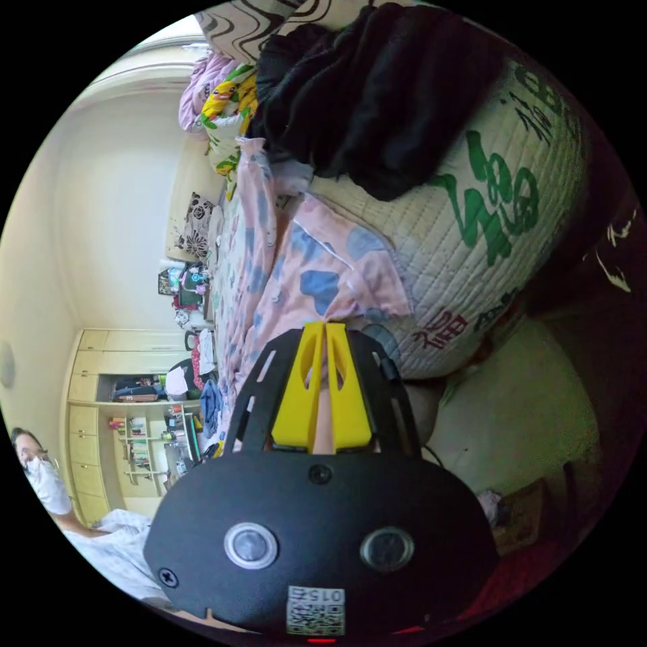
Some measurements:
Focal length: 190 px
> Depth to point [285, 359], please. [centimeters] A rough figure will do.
9 centimeters
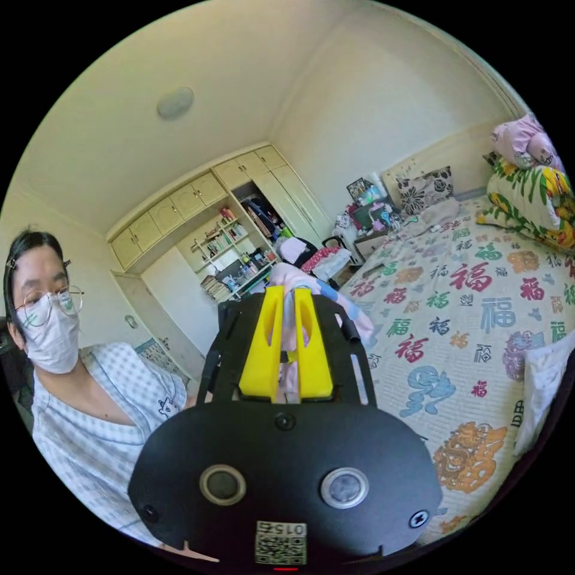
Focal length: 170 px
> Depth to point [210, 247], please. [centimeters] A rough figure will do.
246 centimeters
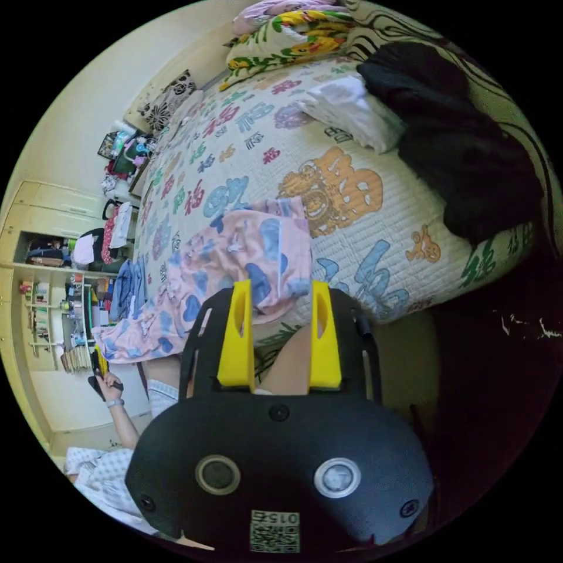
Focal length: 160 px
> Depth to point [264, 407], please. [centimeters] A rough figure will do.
5 centimeters
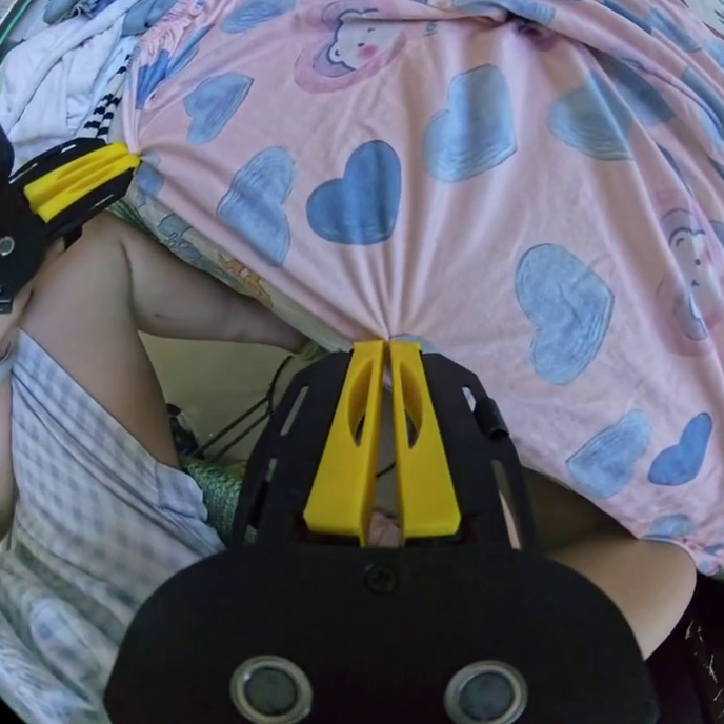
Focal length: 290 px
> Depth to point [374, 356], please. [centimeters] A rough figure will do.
11 centimeters
